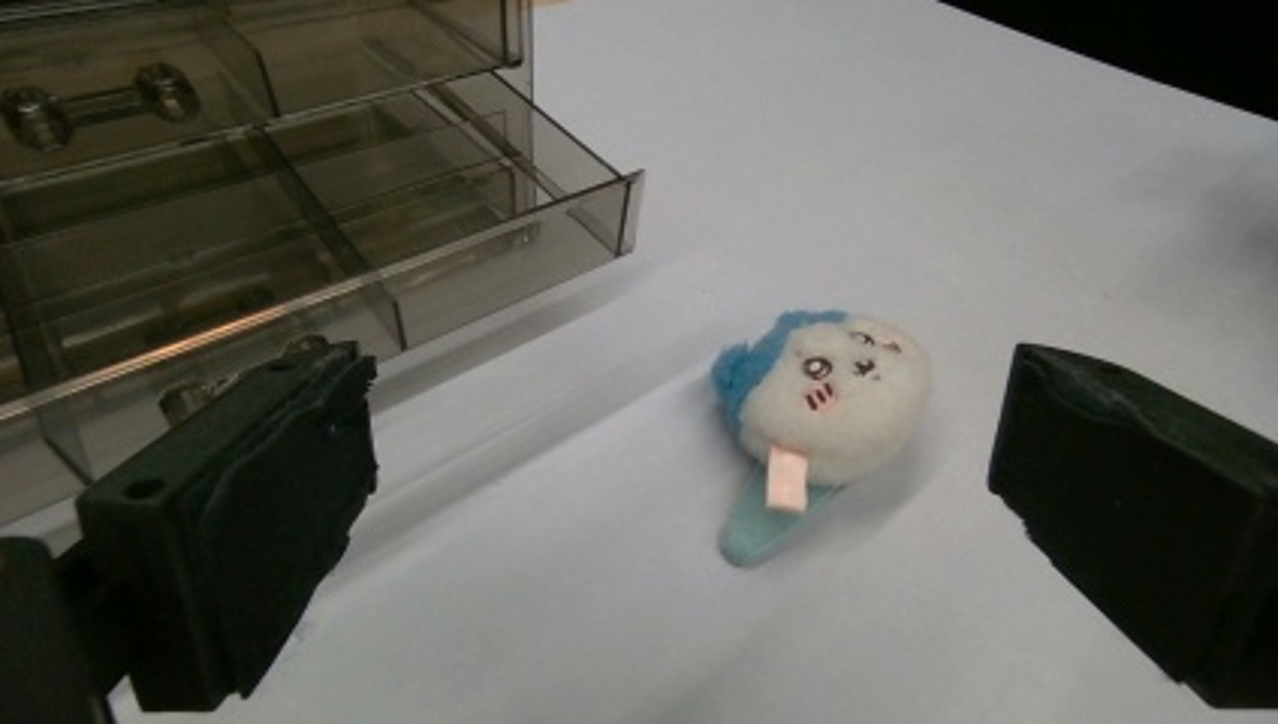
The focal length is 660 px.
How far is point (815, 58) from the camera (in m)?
0.424
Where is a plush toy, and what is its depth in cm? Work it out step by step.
Location: (824, 387)
Opposite edges: (736, 345), (846, 481)
Apparent size = sqrt((846 - 736)**2 + (481 - 345)**2) = 175 px
True size ~ 5.1 cm
Distance = focal length * true size / apparent size = 660 * 5.1 / 175 = 19.2 cm
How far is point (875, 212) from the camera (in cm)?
30.1
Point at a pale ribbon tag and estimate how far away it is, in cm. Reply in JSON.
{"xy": [788, 463], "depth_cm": 17.4}
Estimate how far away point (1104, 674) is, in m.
0.163
